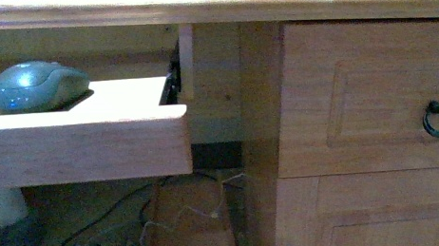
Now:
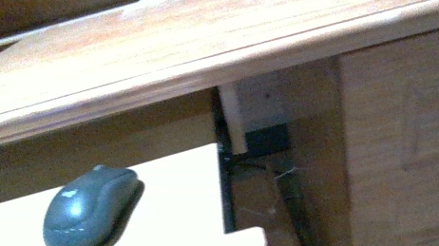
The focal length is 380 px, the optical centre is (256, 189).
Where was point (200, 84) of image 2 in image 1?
[161, 17]
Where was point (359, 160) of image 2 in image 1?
[290, 127]
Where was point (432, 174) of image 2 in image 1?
[352, 155]
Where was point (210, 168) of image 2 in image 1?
[157, 87]
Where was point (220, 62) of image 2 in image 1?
[183, 2]
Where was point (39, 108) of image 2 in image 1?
[9, 4]
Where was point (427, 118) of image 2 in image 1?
[351, 99]
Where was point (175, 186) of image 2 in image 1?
[121, 94]
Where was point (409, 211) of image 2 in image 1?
[329, 189]
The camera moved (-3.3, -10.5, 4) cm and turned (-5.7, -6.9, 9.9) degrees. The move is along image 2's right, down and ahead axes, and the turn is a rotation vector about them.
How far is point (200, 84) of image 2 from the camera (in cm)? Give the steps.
In image 1: (161, 17)
Lens distortion: small
With the camera's turn undone = (161, 17) rotated by (5.7, 6.9, -9.9) degrees = (173, -9)
Shift in y = -9 - 84 = -93 px
Pixels from centre = -9 - 189 = -198 px
Depth = (focal length * move down - pixels from centre * move ahead) / shift = (380 * (-10.5) - (-198) * 4) / (-93) = (-3990 - (-792)) / (-93) = -3198 / (-93) = 34.4 cm
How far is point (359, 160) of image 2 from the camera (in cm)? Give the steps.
In image 1: (290, 127)
Lens distortion: small
With the camera's turn undone = (290, 127) rotated by (5.7, 6.9, -9.9) degrees = (323, 77)
Shift in y = 77 - 160 = -83 px
Pixels from centre = 77 - 189 = -112 px
Depth = (focal length * move down - pixels from centre * move ahead) / shift = (380 * (-10.5) - (-112) * 4) / (-83) = (-3990 - (-448)) / (-83) = -3542 / (-83) = 42.7 cm
